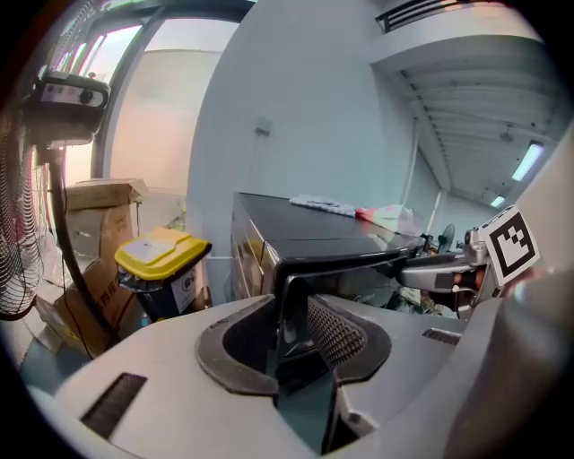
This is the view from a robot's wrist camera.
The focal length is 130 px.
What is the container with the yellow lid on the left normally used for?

It looks like a bin, which is normally used for holding waste.

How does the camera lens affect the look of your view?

The wide fisheye lens bends straight lines and leaves the corners of the image dark.

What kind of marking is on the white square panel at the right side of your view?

A black-and-white square fiducial marker

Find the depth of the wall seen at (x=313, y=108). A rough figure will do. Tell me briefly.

Looks like 73 centimetres.

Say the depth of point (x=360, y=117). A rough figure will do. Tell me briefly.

Estimated at 90 centimetres.

